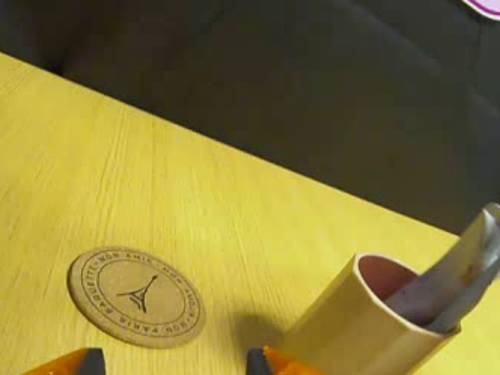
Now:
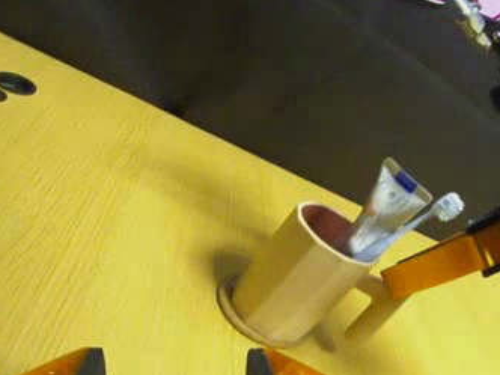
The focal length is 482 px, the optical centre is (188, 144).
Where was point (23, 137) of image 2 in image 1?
out of view
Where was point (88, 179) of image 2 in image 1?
out of view
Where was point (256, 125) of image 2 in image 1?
[148, 78]
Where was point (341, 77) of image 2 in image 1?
[241, 11]
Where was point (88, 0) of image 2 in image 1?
out of view
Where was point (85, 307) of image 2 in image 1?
out of view
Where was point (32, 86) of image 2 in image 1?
out of view
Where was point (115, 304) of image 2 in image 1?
out of view
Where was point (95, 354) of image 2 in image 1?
on the gripper
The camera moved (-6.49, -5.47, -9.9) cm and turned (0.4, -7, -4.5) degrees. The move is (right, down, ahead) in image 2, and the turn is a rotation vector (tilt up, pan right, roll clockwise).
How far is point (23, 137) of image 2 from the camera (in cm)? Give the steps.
Match in image 1: out of view, so can't triangulate
Depth ≈ 44.4 cm
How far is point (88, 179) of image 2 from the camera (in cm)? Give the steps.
Match in image 1: out of view, so can't triangulate
Depth ≈ 43.7 cm
